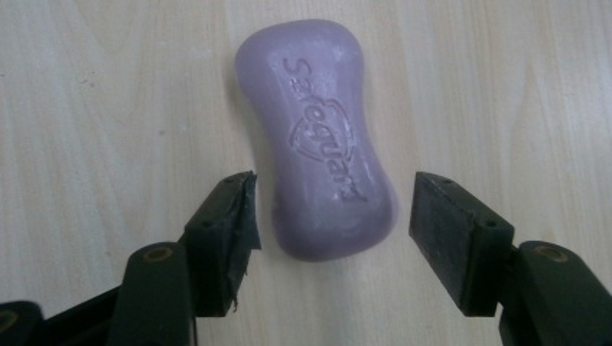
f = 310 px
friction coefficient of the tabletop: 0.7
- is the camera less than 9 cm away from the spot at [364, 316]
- no
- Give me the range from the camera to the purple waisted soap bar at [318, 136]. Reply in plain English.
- It's roughly 11.3 cm from the lens.
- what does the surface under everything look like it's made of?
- light wood or wood-look laminate
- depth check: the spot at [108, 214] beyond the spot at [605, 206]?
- no
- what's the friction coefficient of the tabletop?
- the tabletop's friction coefficient is 0.7.
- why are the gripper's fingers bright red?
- the gripper's fingers are actually black, not red.
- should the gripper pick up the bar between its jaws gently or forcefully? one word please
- gently
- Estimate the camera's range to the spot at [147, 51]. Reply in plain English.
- Looks like 13.2 cm.
